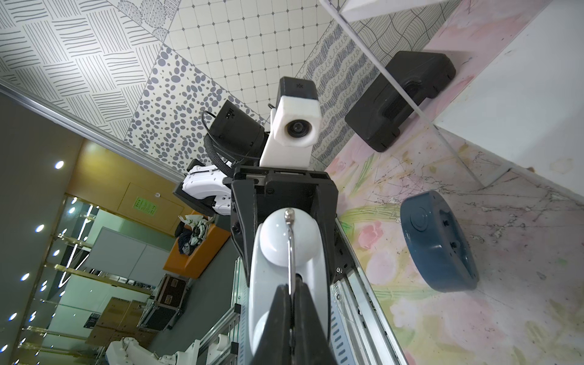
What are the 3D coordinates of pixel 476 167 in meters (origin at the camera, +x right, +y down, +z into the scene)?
(0.317, -0.018, 0.346)

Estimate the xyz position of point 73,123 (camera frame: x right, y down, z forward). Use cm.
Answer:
(-63.2, -14.9, 59.7)

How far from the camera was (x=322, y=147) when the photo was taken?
754mm

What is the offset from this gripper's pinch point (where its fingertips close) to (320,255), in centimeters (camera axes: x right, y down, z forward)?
(1.8, -0.9, 2.4)

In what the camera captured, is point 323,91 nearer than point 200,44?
No

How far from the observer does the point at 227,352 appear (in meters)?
0.658

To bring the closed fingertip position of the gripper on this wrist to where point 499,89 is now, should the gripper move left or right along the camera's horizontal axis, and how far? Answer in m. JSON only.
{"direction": "right", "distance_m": 0.217}

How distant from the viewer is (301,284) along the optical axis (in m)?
0.091

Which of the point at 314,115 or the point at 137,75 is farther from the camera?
the point at 137,75

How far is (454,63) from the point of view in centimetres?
47.8

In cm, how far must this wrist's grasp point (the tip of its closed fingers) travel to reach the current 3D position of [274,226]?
3.4

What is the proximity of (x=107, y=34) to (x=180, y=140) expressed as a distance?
295mm

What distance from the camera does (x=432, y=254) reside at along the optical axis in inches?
9.45

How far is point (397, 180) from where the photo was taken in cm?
46.4

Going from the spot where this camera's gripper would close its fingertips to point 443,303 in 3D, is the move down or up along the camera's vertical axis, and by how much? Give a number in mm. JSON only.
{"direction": "down", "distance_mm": 121}

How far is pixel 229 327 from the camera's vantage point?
0.755 m

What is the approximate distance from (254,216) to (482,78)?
11.41 inches

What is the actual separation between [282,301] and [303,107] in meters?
0.121

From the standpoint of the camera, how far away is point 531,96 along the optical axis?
186 mm

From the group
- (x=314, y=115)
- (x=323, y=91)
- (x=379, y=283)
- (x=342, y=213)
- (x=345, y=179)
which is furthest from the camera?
(x=323, y=91)

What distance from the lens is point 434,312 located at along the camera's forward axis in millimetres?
305

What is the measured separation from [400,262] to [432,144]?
0.782ft

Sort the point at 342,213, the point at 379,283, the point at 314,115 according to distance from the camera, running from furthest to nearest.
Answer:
the point at 342,213
the point at 379,283
the point at 314,115

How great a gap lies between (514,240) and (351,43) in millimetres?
573

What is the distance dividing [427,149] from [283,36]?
46.5 cm

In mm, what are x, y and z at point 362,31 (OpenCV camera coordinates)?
(215, -401, 597)
